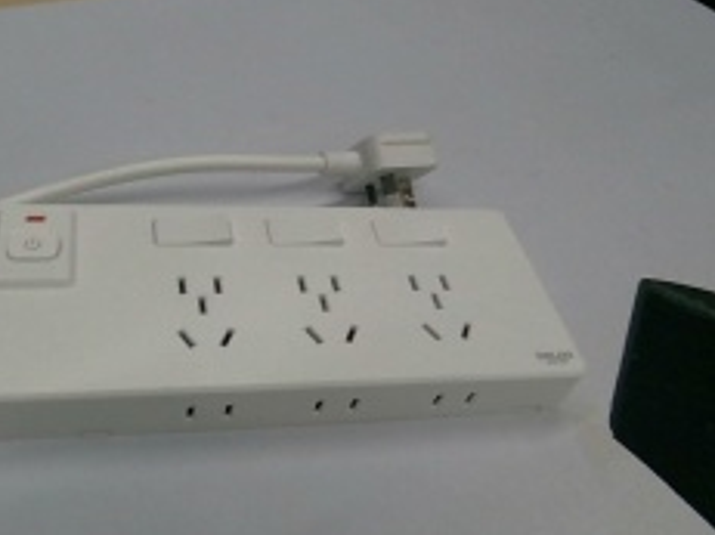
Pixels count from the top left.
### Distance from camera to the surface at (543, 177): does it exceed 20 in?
No.

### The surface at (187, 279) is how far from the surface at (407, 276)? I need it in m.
About 0.083 m.

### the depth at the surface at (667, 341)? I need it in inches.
About 3.6 in.

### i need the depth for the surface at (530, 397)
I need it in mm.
About 256 mm.

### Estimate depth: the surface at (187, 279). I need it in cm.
About 23.4 cm.

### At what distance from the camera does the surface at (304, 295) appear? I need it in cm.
About 24.3 cm.

